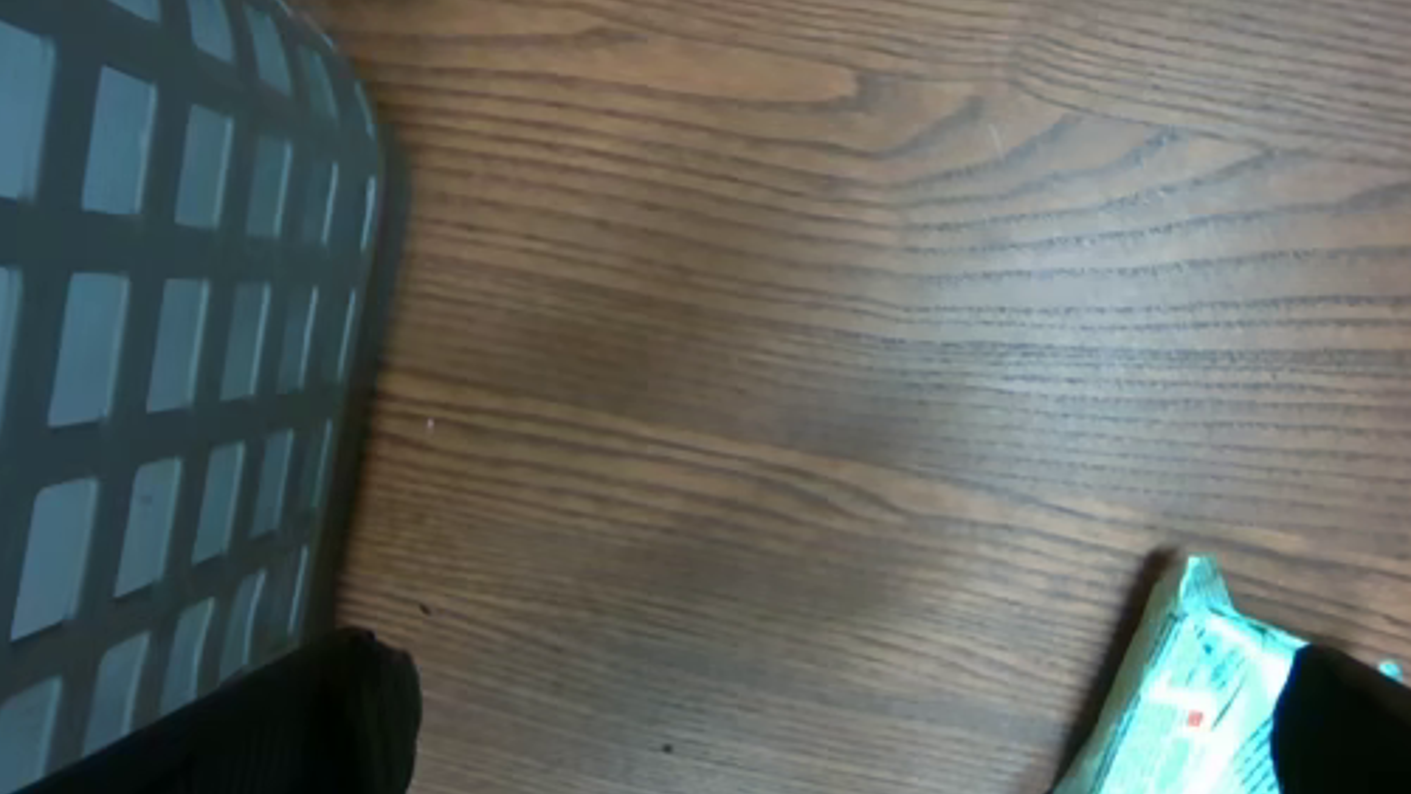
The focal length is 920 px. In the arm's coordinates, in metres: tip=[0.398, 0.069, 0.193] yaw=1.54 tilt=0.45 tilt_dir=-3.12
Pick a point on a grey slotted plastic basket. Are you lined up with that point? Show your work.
Grey slotted plastic basket: at (167, 178)
Where the gripper would land: (842, 466)
Gap right in the image: about -0.123 m
Gap up in the image: about 0.065 m
Image right, in the arm's axes = (cos(yaw), sin(yaw)) = (cos(1.54), sin(1.54)) = (0.031, 1.000)
Image up, in the arm's axes = (-sin(yaw), cos(yaw)) = (-1.000, 0.031)
Move = gap right * image right + gap up * image up = -0.123 * (0.031, 1.000) + 0.065 * (-1.000, 0.031) = (-0.069, -0.121) m
New position = tip + move = (0.398, 0.069) + (-0.069, -0.121) = (0.329, -0.052) m
Length of the move = sqrt((-0.069)^2 + (-0.121)^2) = 0.139 m
Lined up (within 0.02 m)? 0.139 >= 0.02, so no
